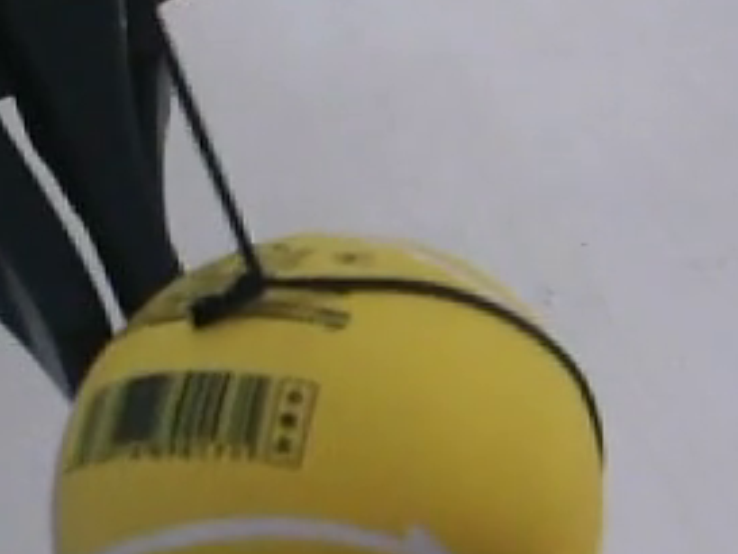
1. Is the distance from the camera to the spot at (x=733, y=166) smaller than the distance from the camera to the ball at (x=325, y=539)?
No
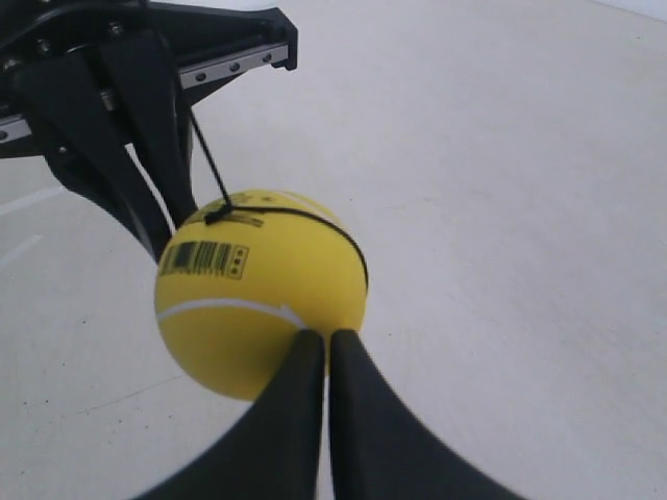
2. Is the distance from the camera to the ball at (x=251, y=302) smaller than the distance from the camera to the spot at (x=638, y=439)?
Yes
